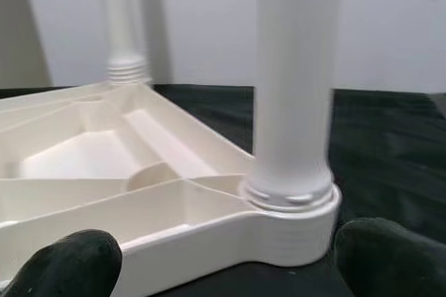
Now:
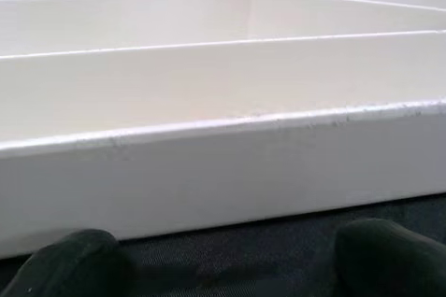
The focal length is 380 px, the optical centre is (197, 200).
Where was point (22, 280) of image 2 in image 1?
on the gripper
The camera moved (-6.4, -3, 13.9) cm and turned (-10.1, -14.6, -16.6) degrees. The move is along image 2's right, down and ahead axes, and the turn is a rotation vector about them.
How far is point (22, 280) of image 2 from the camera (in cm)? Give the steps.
In image 1: it moves with the camera, so can't triangulate
Depth by eye ~ 6.7 cm
